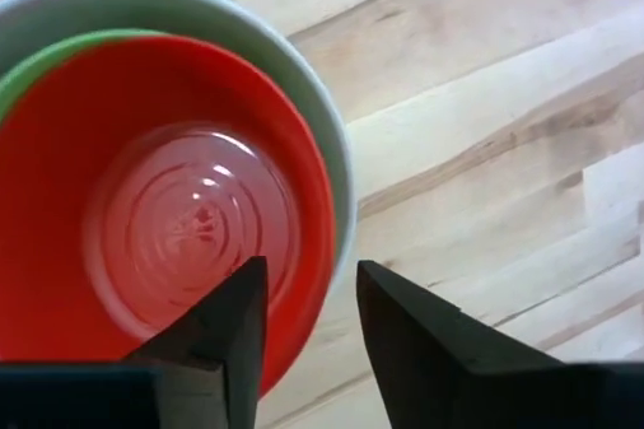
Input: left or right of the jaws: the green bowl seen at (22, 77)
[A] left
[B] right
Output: [A] left
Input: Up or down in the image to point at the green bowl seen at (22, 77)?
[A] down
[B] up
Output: [B] up
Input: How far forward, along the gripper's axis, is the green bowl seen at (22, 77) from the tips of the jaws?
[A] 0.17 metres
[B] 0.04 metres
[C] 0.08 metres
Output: [B] 0.04 metres
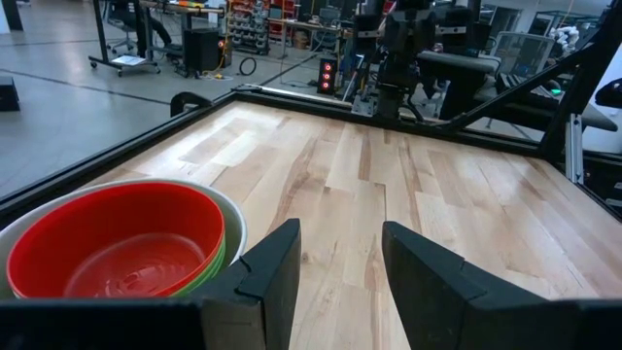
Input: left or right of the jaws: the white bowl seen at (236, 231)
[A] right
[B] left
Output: [B] left
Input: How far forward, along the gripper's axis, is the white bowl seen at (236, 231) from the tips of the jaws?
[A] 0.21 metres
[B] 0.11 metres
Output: [B] 0.11 metres
